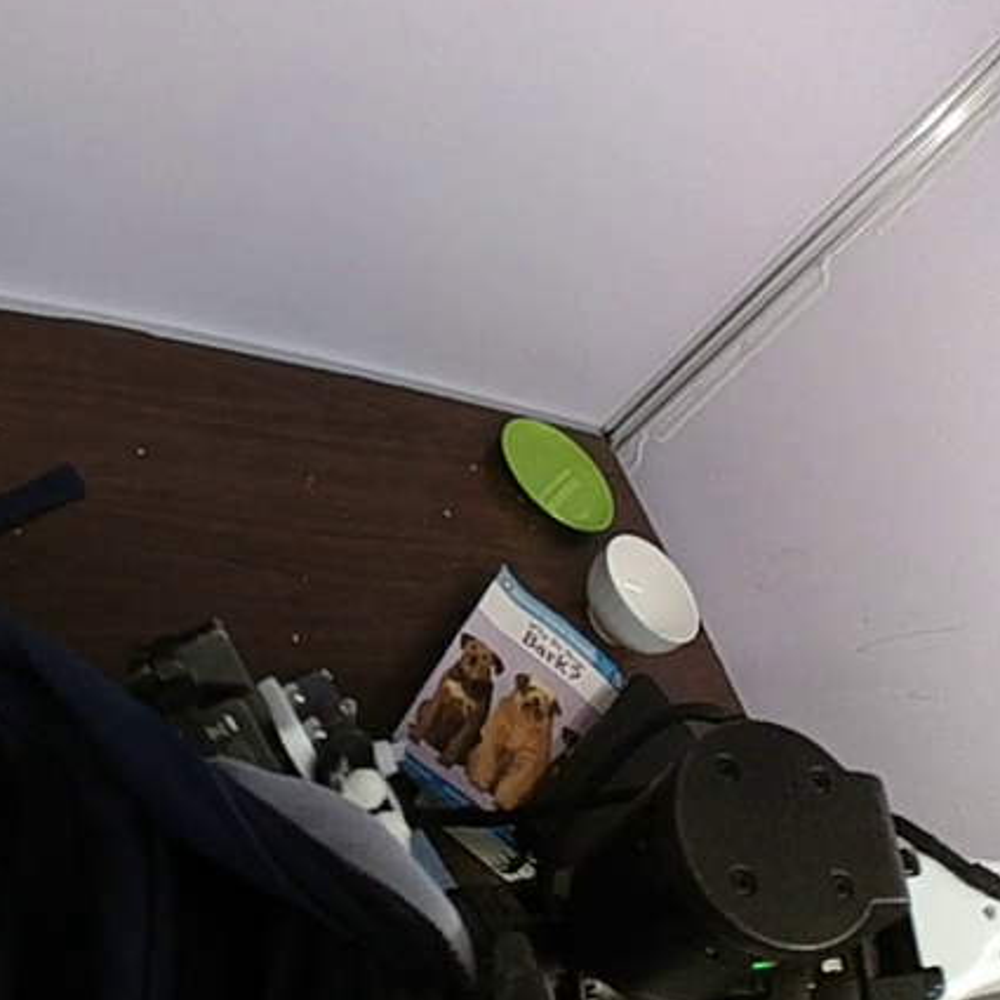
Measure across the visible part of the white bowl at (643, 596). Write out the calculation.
Actual size ≈ 11.7 cm
Edges: (595, 558), (683, 646)
Apparent size = √((683 − 595)² + (646 − 558)²) = 124 px
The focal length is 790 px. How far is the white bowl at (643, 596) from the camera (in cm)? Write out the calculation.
Distance = focal length × actual size / apparent size = 790 × 11.7 / 124 = 74.5 cm
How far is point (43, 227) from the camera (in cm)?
51.9
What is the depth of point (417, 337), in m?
0.779
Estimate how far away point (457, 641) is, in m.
0.587
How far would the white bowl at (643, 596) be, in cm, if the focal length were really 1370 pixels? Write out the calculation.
Distance = focal length × actual size / apparent size = 1370 × 11.7 / 124 = 129.3 cm
